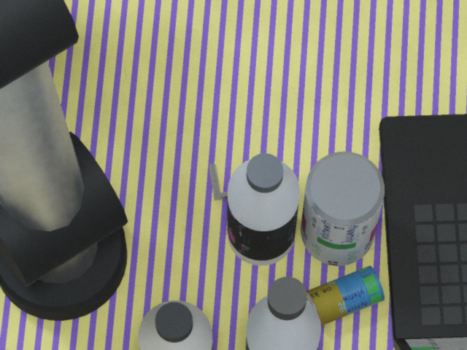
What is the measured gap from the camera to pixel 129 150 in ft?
5.924

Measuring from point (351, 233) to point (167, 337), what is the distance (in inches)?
7.73

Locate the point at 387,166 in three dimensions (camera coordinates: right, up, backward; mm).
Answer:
(138, 8, -1789)

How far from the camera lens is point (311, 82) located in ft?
6.001

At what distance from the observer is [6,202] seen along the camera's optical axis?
5.138 ft

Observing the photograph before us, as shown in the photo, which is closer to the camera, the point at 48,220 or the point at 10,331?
the point at 48,220

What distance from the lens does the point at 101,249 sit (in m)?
1.737

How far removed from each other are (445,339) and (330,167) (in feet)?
0.608

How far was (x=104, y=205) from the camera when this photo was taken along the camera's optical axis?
1.615m

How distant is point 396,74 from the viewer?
183.2 centimetres

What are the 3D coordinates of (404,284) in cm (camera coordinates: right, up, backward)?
(15.0, -9.6, -175.2)

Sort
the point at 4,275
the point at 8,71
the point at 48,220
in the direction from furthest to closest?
the point at 4,275
the point at 48,220
the point at 8,71

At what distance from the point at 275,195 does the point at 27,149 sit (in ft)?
0.840

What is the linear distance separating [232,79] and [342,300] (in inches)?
9.52

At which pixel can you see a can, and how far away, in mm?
[341,208], 1659 mm

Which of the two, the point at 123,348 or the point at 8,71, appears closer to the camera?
the point at 8,71

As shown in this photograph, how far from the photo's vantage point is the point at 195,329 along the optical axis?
5.278ft

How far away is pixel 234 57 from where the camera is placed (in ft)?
6.026
